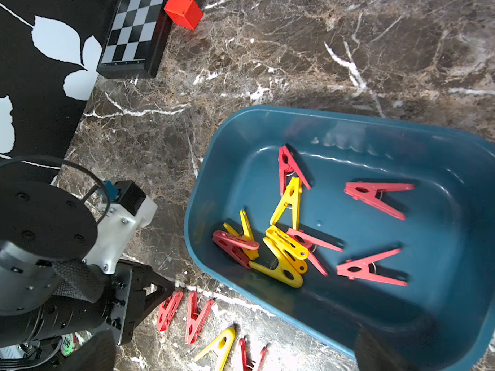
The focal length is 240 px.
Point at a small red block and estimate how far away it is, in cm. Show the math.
Location: (182, 9)
Edges: (167, 1), (200, 20)
Size in the image = sqrt((200 - 167)^2 + (20 - 1)^2) = 38 px
Real size ≈ 6.1 cm
Distance from the camera = focal length * real size / size in the image = 240 * 6.1 / 38 = 38.5 cm
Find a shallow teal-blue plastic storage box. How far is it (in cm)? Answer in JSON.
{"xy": [459, 236], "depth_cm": 20.3}
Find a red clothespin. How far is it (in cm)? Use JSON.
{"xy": [363, 191], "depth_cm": 24.2}
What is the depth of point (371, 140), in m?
0.213
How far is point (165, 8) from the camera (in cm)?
40.4
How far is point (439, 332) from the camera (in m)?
0.193
